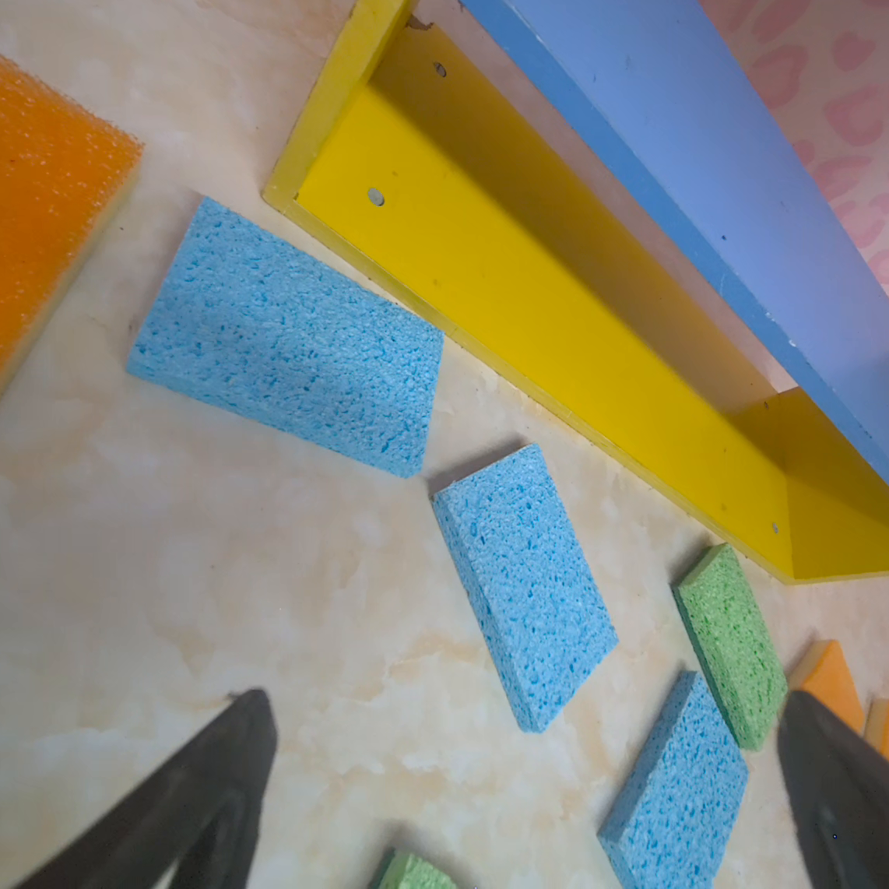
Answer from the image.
Horizontal side of the fingertips where the green sponge at column 715, row 599 appears: right
To avoid the light blue sponge at column 673, row 816, the gripper should sidestep left.
Sliding the green sponge at column 715, row 599 over to the light blue sponge at column 673, row 816 would move it in the image in this vertical direction: down.
